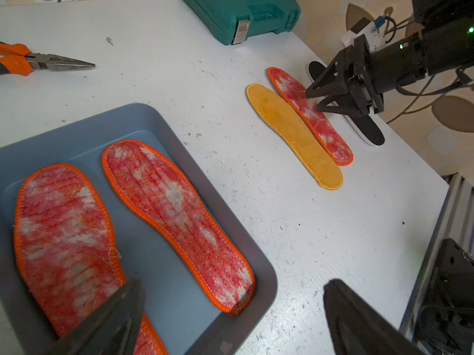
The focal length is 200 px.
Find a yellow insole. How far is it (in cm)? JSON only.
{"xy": [276, 112], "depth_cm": 36.6}
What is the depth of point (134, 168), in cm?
24.2
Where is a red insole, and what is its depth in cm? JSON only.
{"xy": [67, 256], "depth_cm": 18.1}
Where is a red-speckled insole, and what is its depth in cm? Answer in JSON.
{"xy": [150, 184], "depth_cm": 23.9}
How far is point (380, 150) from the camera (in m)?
0.420
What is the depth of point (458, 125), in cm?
43.9
